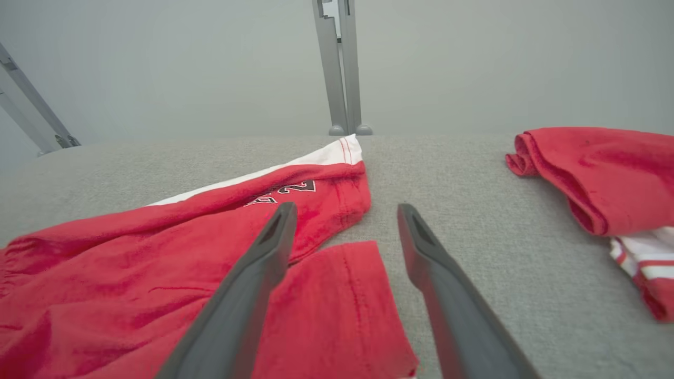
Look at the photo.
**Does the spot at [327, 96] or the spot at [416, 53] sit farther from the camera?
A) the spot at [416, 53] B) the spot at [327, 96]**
B

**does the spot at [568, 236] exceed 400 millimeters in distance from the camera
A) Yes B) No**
B

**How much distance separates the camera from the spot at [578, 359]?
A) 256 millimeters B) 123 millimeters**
B

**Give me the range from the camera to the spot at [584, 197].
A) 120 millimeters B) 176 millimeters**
B

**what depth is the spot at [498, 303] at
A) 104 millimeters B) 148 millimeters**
B

